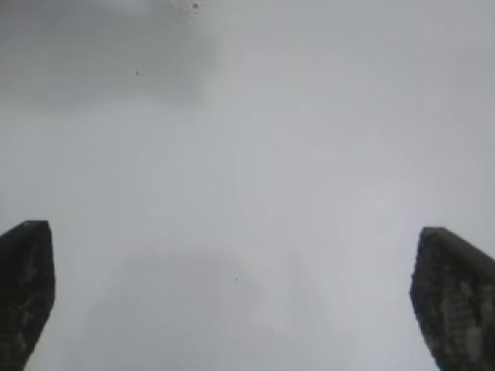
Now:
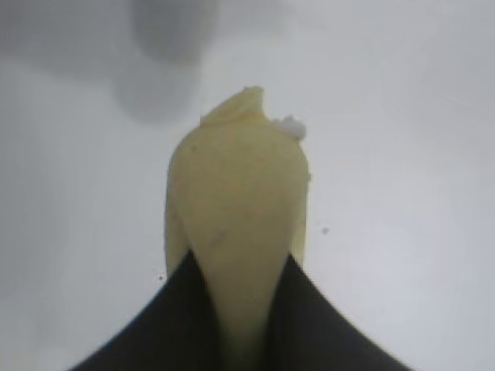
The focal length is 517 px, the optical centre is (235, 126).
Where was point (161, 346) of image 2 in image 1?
on the gripper
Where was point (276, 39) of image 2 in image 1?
out of view
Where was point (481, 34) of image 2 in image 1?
out of view
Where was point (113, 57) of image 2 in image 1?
out of view
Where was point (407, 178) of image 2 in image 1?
out of view
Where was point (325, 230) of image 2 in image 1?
out of view
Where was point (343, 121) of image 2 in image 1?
out of view
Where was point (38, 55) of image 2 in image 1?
out of view
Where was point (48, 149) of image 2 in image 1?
out of view
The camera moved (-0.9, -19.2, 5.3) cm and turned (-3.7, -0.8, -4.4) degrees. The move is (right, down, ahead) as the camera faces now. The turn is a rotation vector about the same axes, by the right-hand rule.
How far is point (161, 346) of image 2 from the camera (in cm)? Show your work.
In image 1: it moves with the camera, so can't triangulate
Depth by eye ≈ 7.1 cm
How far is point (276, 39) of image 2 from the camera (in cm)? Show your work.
In image 1: out of view, so can't triangulate
Depth by eye ≈ 24.2 cm
